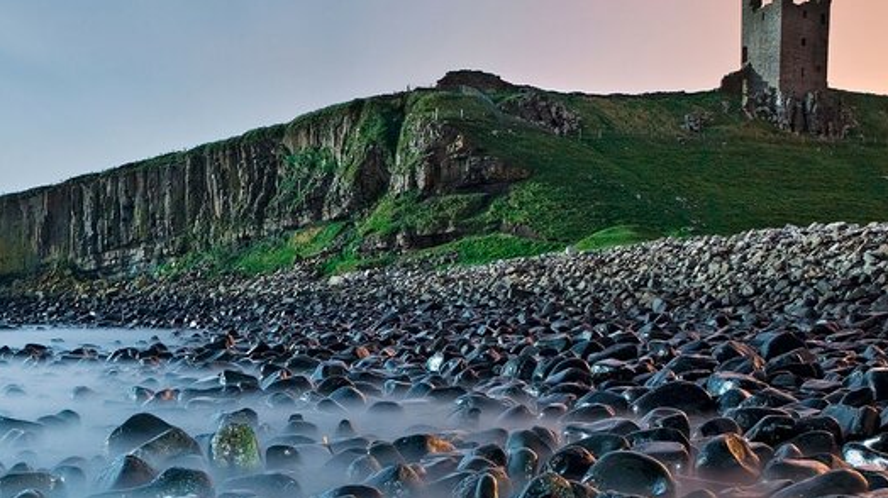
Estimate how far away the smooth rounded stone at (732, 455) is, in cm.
466.8
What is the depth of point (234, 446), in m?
5.414
